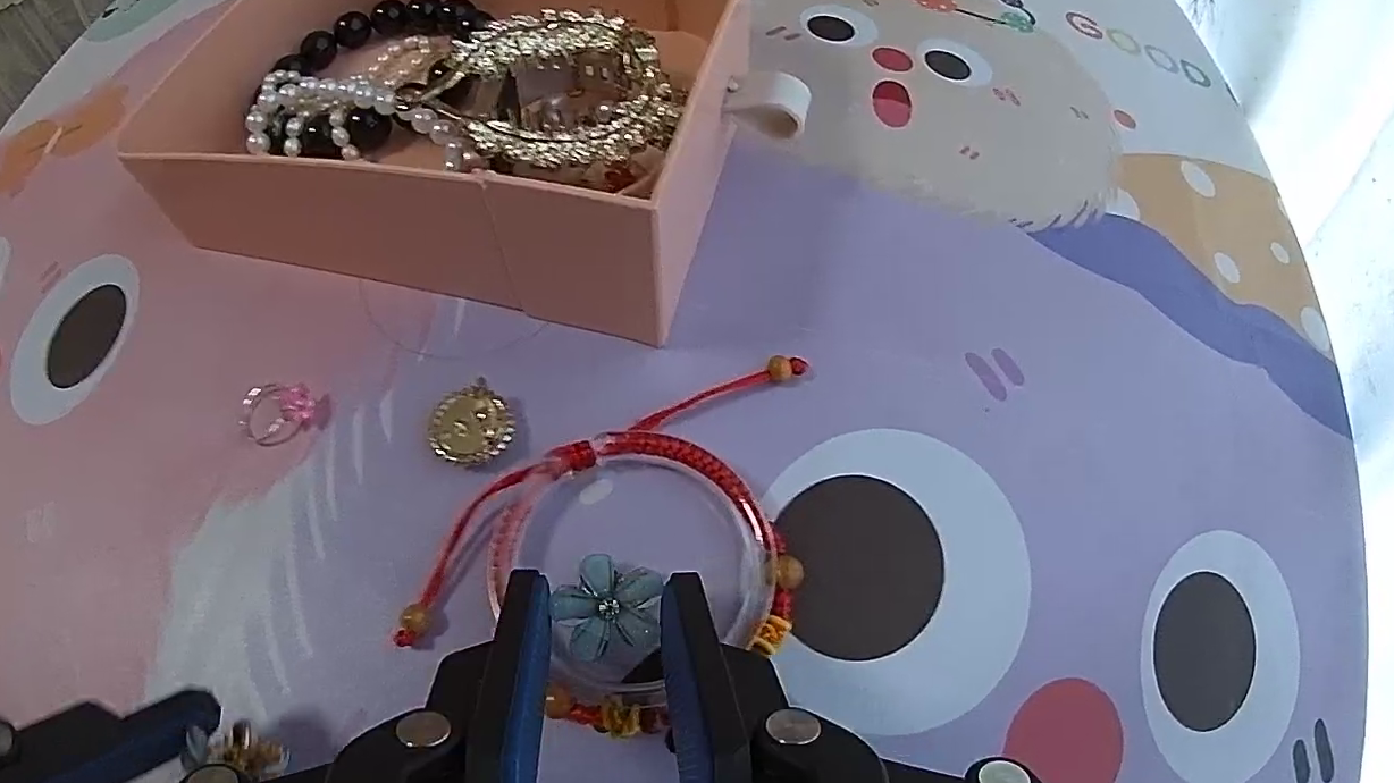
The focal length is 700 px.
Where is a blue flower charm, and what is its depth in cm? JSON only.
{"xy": [616, 602], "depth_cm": 14.0}
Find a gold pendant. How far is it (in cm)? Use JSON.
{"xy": [471, 428], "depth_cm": 15.7}
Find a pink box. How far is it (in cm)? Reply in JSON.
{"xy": [560, 253], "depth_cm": 14.4}
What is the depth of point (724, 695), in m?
0.088
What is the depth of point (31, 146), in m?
0.261
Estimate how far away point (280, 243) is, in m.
0.180
